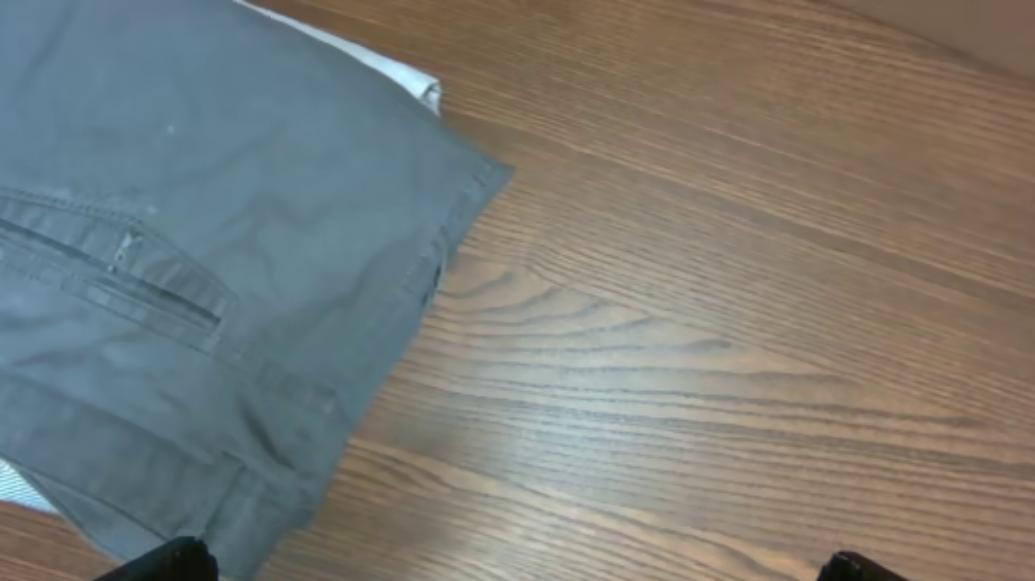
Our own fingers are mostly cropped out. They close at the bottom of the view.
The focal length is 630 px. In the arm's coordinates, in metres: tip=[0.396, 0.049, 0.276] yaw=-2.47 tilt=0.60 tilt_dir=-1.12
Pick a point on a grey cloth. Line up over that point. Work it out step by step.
Grey cloth: pixel (191, 203)
Spot straight below the gripper: (446, 467)
Offset right in the image ~ -0.130 m
Offset up in the image ~ 0.130 m
Image right, in the arm's axes = (cos(yaw), sin(yaw)) = (cos(-2.47), sin(-2.47)) = (-0.783, -0.622)
Image up, in the arm's axes = (-sin(yaw), cos(yaw)) = (0.622, -0.783)
Move = offset right * image right + offset up * image up = -0.130 * (-0.783, -0.622) + 0.130 * (0.622, -0.783) = (0.183, -0.021) m
Goal = tip + move = (0.396, 0.049) + (0.183, -0.021) = (0.579, 0.028) m
Distance to move = sqrt(0.183**2 + (-0.021)**2) = 0.184 m
Lined up before the move (within 0.02 m)? 0.184 >= 0.02, so no
